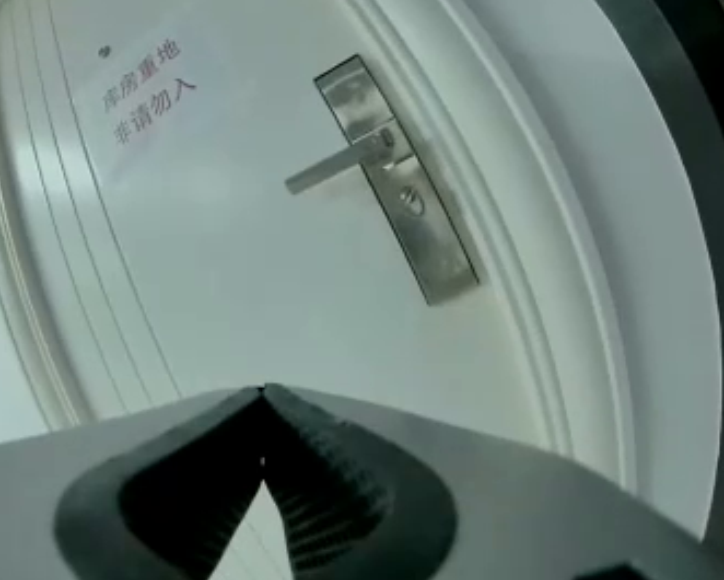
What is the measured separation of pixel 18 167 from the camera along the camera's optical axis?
18.04 inches

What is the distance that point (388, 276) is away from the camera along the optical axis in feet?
1.43

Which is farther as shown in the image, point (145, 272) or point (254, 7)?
point (145, 272)

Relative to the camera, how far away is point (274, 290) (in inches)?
17.89

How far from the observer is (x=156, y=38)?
0.38 m

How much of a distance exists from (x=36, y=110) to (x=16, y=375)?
637 mm

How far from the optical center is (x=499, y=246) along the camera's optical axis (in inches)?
15.08

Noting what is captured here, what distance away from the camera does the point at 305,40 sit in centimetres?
37.7

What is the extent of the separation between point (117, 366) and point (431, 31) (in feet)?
2.43

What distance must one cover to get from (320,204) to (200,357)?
0.31 m

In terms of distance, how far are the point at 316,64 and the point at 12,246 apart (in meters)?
0.75

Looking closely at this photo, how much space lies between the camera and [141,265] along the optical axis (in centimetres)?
47.0

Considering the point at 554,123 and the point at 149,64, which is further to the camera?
the point at 149,64

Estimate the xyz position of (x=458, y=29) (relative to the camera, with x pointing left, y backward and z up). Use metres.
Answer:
(-0.128, -0.316, 0.286)

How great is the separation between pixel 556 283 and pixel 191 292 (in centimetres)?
49.2

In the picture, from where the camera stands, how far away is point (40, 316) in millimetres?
497

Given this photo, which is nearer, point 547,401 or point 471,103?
point 471,103

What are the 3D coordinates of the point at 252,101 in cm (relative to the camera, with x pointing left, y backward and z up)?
(14.5, -40.1, 26.7)

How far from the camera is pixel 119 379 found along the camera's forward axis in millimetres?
524

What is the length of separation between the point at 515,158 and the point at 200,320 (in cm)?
48.0

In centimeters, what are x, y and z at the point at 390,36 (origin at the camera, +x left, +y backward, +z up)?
(-5.2, -34.0, 30.2)
